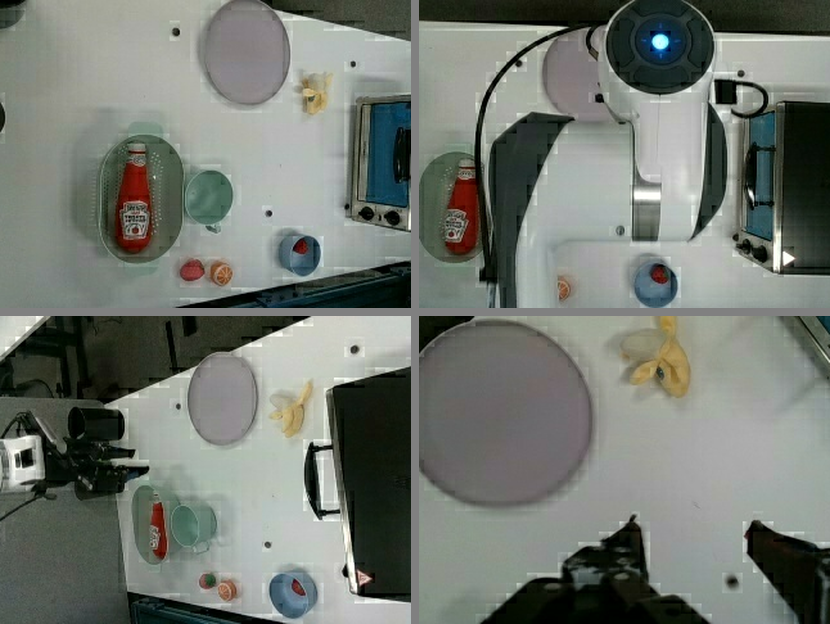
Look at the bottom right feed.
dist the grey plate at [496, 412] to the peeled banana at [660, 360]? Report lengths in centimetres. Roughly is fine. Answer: 21 centimetres.
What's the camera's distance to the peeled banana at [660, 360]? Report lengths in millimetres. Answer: 504 millimetres.
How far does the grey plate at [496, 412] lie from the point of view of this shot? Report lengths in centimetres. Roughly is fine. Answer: 46 centimetres.
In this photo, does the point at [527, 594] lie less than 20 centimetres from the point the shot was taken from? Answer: Yes.
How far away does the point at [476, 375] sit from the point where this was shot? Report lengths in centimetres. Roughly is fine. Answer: 46 centimetres.
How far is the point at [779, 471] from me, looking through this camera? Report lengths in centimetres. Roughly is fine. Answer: 52 centimetres.
